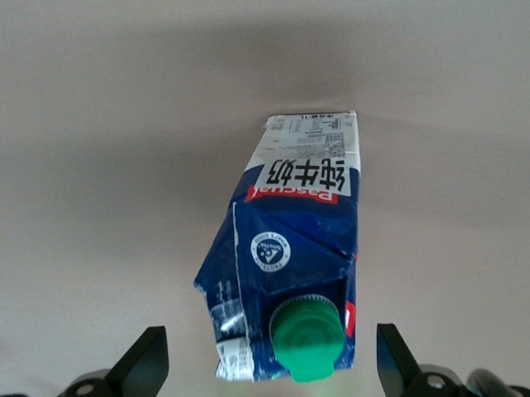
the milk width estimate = 0.06 metres
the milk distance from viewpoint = 0.14 metres
